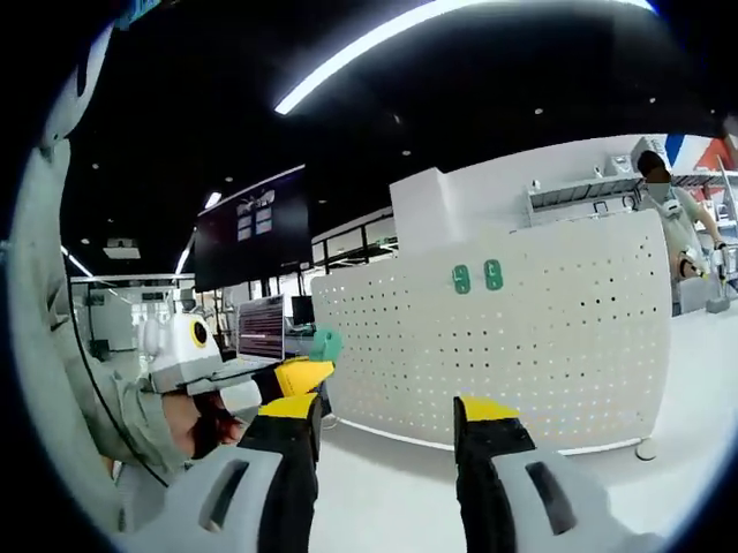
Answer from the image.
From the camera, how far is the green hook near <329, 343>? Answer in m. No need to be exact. 0.20 m
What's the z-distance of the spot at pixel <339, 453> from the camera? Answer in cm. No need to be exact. 40 cm
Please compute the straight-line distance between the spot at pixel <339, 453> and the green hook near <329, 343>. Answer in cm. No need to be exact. 36 cm
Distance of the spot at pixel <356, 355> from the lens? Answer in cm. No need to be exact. 50 cm
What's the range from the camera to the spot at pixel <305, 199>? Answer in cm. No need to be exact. 71 cm
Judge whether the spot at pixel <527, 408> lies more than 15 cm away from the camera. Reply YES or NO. YES
